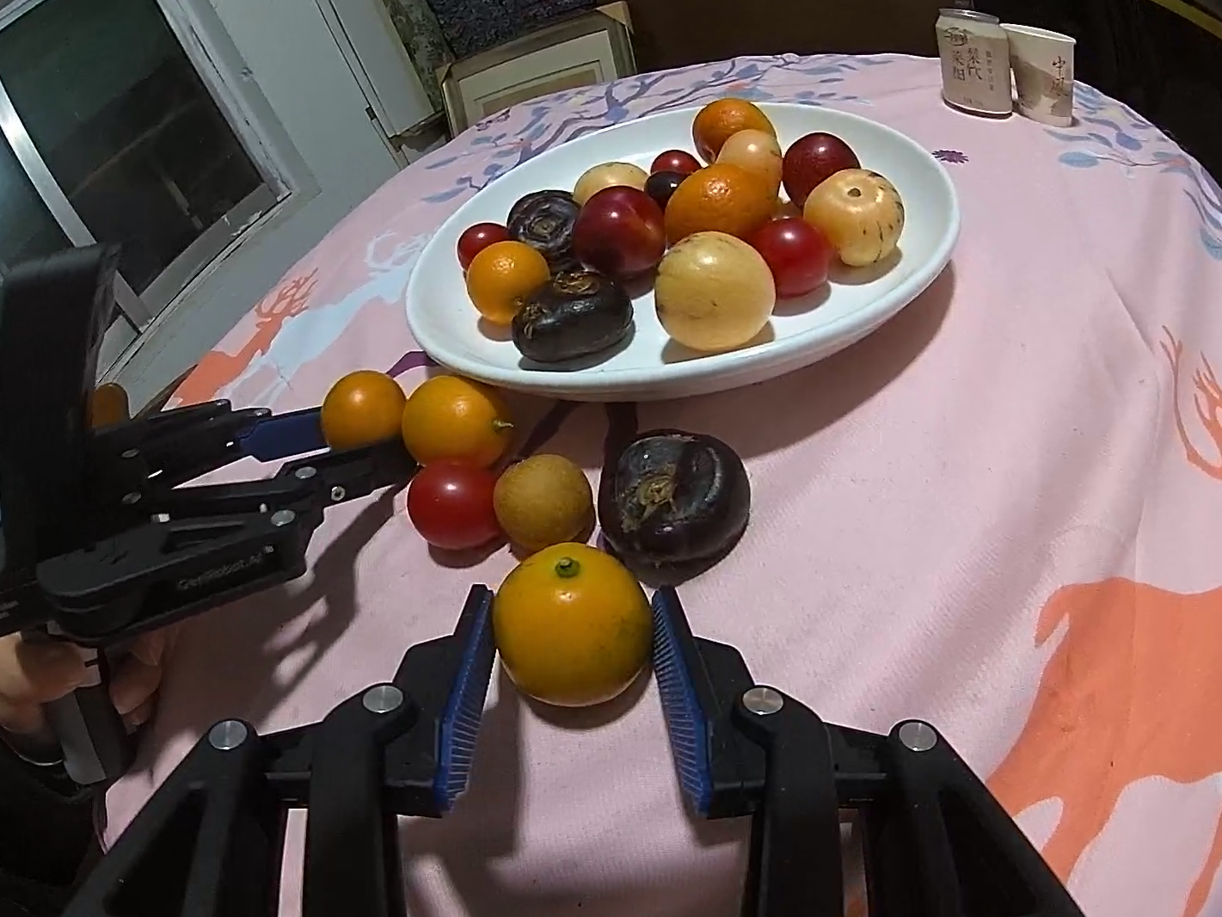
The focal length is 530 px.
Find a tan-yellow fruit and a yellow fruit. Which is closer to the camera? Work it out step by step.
Tan-yellow fruit: at (712, 290), depth ≈ 14.9 cm
Yellow fruit: at (569, 616), depth ≈ 10.2 cm
Depths: 10.2 < 14.9
Closer: yellow fruit
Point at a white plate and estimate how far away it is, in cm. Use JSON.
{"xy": [789, 340], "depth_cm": 12.9}
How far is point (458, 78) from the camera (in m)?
1.27
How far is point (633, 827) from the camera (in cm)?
9.8
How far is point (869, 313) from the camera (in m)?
0.12
